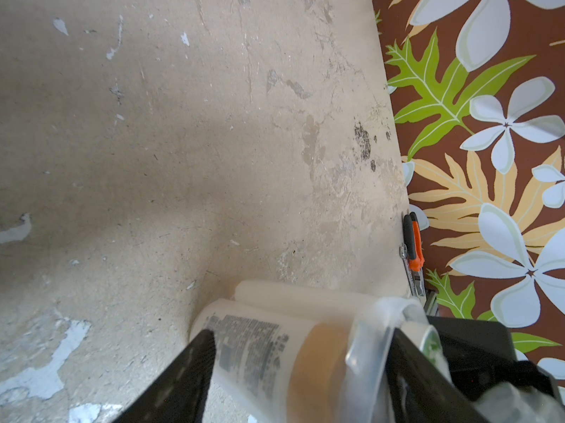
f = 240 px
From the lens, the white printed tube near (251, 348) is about 126 millimetres away.
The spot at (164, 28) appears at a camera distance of 178 millimetres.
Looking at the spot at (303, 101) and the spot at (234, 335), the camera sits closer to the spot at (234, 335).
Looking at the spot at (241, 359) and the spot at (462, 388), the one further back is the spot at (462, 388).
